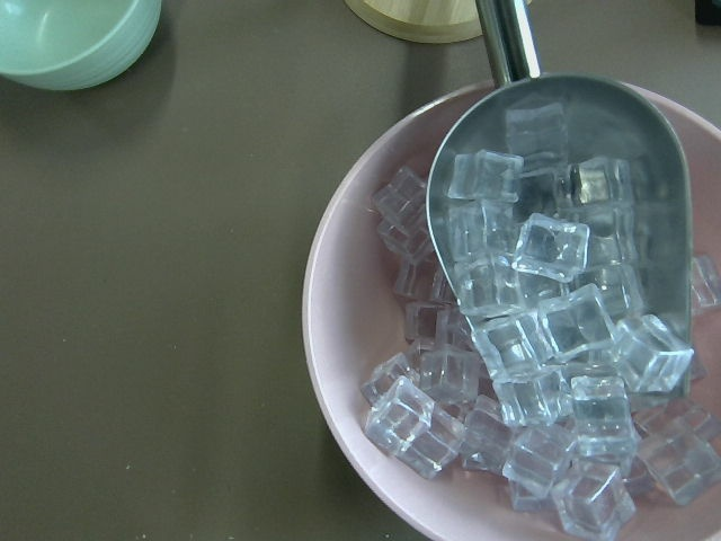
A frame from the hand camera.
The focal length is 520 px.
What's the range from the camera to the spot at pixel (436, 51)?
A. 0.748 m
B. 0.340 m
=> B
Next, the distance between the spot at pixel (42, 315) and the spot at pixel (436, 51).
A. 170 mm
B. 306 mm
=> B
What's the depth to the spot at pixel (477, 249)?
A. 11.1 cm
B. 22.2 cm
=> B
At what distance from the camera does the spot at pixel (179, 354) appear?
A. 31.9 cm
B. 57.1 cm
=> A
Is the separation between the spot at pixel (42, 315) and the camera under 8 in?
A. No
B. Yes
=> A
